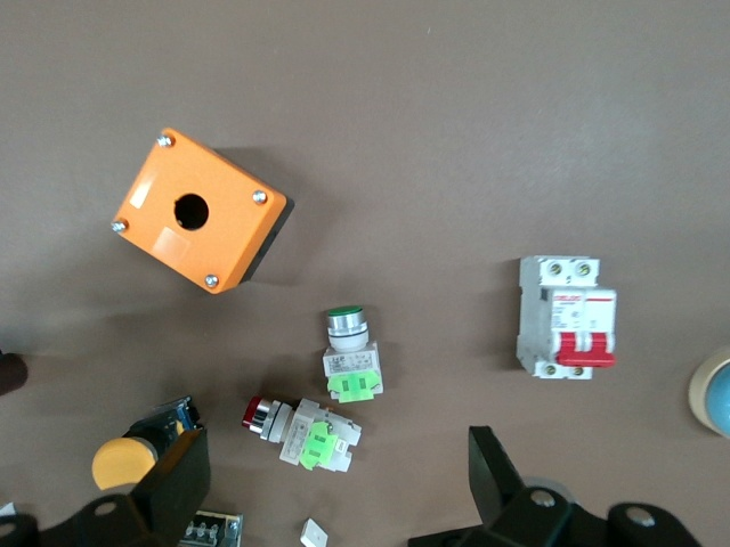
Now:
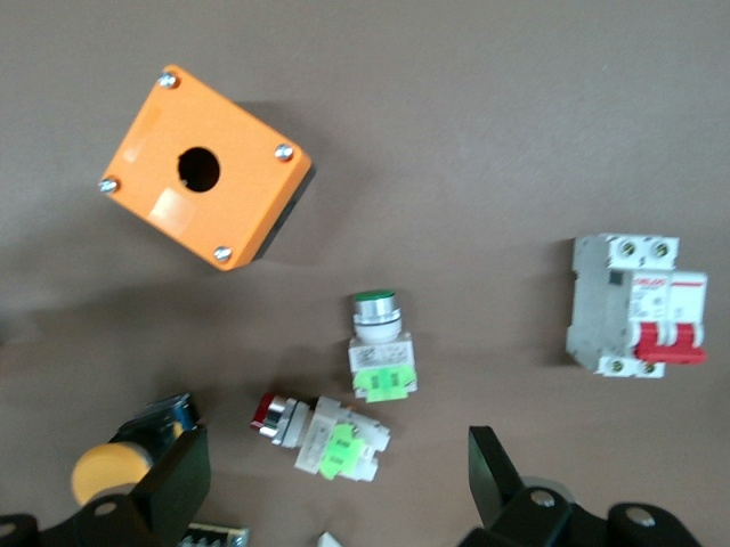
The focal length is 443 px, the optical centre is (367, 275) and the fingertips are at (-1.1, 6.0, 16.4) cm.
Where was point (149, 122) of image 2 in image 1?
[151, 175]
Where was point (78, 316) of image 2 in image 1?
[95, 332]
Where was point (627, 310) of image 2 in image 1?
[550, 322]
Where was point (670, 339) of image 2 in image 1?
[586, 346]
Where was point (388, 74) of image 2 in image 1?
[353, 121]
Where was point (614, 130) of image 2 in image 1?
[551, 164]
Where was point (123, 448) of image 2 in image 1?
[134, 442]
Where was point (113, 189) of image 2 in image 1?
[122, 229]
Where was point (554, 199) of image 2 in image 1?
[501, 225]
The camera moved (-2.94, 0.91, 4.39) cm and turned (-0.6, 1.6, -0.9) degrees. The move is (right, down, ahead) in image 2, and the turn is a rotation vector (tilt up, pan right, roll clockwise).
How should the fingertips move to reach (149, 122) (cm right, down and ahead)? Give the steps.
Match in image 1: (151, 175)
Lens distortion: small
Corrected for the turn = (151, 175) rotated by (0.6, -1.6, 0.9) degrees = (137, 165)
Shift in y = 165 - 122 = 43 px
Pixels from centre = 165 - 275 = -110 px
Depth = (focal length * move down - pixels from centre * move ahead) / shift = (443 * 0.91 - (-110) * 4.39) / 43 = (403.13 - (-482.9)) / 43 = 886.03 / 43 = 20.6 cm
Right of the camera = (x - centre x) * depth / focal length = (149 - 367) * 20.6 / 443 = -10.1 cm
Down from the camera = (y - centre y) * depth / focal length = (122 - 275) * 20.6 / 443 = -7.1 cm
From the fingertips = (right, down, depth) - fingertips = (-10.1, -7.1, 20.6) - (-1.1, 6.0, 16.4) = (-9.0, -13.1, 4.2) cm
Is that point where the fingertips would close? no
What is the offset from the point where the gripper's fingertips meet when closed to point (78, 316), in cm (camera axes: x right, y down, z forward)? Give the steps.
Match in image 1: (95, 332)
Lens distortion: small
Corrected for the turn = (95, 332) rotated by (0.6, -1.6, 0.9) degrees = (77, 324)
Shift in y = 324 - 316 = 8 px, too small to triangulate
Estimated depth ~ 28.8 cm
Right of the camera ~ -19.1 cm
Down from the camera ~ 2.7 cm
From the fingertips = (right, down, depth) - fingertips = (-19.1, 2.7, 28.8) - (-1.1, 6.0, 16.4) = (-18.0, -3.3, 12.4) cm
Is that point where the fingertips would close? no
